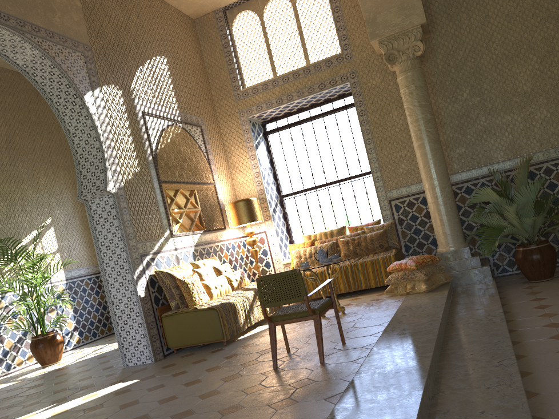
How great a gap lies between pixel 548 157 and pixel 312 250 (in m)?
5.55

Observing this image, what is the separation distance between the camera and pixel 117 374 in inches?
337

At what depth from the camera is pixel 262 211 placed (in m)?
13.4

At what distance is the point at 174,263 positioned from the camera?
10190mm

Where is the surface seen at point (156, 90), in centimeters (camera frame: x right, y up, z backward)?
(-271, 262, -1125)

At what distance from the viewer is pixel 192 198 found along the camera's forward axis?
1212 centimetres

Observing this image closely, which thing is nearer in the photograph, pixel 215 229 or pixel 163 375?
pixel 163 375

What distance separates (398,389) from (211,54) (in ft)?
37.0

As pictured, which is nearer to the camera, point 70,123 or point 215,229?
point 70,123

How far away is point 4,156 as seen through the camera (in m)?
13.3

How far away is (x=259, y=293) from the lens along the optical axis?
651 cm

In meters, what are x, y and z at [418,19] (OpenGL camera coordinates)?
(2.92, 3.99, -10.86)

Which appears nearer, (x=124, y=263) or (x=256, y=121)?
(x=124, y=263)

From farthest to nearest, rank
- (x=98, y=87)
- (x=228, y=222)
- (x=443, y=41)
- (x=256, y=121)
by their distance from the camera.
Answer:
(x=256, y=121), (x=228, y=222), (x=443, y=41), (x=98, y=87)

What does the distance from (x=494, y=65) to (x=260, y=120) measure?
597 centimetres

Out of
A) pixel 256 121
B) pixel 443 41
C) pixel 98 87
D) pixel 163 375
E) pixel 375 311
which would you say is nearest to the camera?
pixel 163 375

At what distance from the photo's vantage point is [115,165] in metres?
9.26

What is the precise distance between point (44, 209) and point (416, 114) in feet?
33.4

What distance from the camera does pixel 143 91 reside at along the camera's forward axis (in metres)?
10.8

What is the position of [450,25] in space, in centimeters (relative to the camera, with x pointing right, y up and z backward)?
(385, 414, -1168)

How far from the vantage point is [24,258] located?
12237 millimetres

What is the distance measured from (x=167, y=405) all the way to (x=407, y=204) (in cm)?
798

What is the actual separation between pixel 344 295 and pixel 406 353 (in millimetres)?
5933
